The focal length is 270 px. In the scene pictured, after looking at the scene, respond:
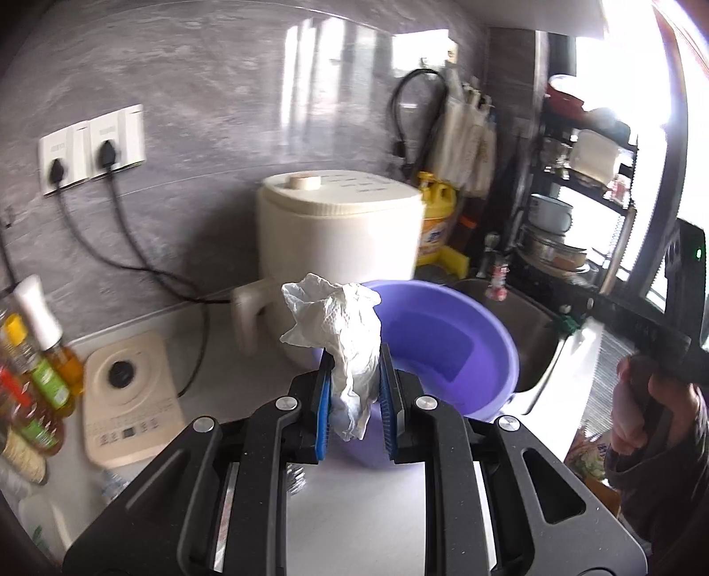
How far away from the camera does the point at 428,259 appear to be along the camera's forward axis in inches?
26.98

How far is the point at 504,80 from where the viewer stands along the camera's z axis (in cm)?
54.5

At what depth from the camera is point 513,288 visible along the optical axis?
65.5cm

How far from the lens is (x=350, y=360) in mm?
103

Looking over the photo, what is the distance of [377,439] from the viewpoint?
21.1 cm

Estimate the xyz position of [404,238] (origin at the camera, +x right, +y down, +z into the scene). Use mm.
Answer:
(62, -57, 327)

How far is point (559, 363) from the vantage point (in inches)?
17.06

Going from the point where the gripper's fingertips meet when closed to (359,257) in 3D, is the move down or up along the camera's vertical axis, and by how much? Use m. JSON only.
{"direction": "up", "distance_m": 0.065}

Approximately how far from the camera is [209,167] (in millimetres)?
342

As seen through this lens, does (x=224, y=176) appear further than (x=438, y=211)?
No

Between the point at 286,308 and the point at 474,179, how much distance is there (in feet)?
1.952

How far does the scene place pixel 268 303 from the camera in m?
0.361

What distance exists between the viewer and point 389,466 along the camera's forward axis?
262mm

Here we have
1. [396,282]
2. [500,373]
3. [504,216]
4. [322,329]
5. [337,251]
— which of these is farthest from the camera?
[504,216]

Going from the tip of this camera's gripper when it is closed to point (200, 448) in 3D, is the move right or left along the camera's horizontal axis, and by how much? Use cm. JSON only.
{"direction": "left", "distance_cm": 4.1}

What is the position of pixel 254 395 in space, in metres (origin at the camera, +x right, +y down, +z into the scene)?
(-0.141, 0.156, 0.346)

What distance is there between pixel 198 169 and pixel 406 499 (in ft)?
1.705

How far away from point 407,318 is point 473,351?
0.093 metres

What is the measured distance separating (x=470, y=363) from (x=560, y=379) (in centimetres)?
30.0

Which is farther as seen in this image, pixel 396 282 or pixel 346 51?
pixel 346 51

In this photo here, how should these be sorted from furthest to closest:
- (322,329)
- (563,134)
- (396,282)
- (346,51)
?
1. (563,134)
2. (346,51)
3. (396,282)
4. (322,329)

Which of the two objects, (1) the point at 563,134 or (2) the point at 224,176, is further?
(1) the point at 563,134

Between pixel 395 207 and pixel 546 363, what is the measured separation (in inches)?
19.59

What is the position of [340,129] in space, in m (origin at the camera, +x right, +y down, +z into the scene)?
(-0.024, -0.288, 0.445)

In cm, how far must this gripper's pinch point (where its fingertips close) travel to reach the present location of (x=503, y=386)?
15.5

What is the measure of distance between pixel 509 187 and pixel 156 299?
88.8 centimetres

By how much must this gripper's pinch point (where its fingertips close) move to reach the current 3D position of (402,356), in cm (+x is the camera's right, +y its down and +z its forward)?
(6.8, 6.5, 23.5)
